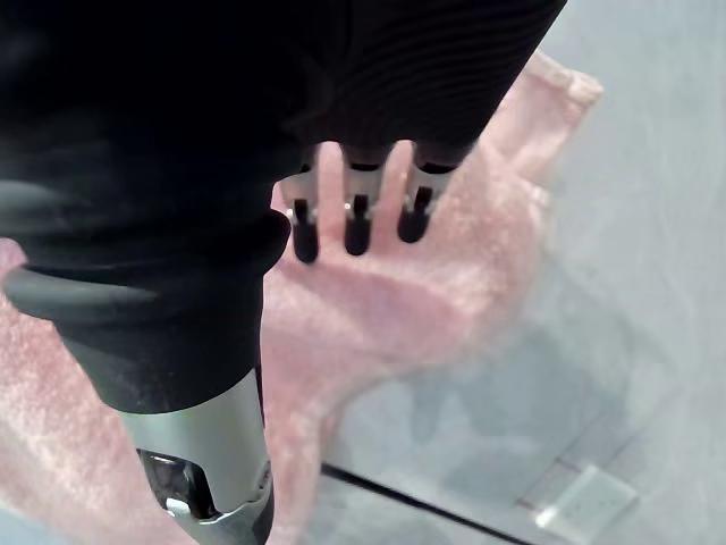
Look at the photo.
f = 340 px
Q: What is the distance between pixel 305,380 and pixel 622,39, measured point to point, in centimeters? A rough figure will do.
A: 30 centimeters
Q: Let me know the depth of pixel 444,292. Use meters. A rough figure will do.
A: 0.25 meters
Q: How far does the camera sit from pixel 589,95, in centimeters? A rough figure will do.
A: 22 centimeters
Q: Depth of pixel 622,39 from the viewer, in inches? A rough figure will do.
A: 8 inches
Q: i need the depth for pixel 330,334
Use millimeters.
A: 248 millimeters
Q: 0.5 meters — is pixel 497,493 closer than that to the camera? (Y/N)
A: Y
